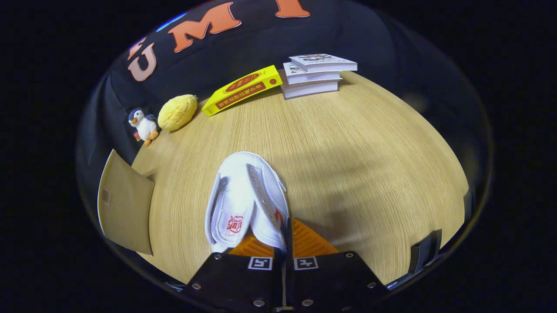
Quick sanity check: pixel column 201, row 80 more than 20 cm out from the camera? Yes
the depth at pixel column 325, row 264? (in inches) About 2.4 in from the camera.
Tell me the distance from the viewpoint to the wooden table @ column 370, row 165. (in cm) Approximately 17.8 cm.
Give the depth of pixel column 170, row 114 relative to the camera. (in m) It's 0.354 m away.
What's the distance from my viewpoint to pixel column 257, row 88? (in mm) 333 mm, roughly.
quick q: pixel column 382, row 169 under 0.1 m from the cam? No
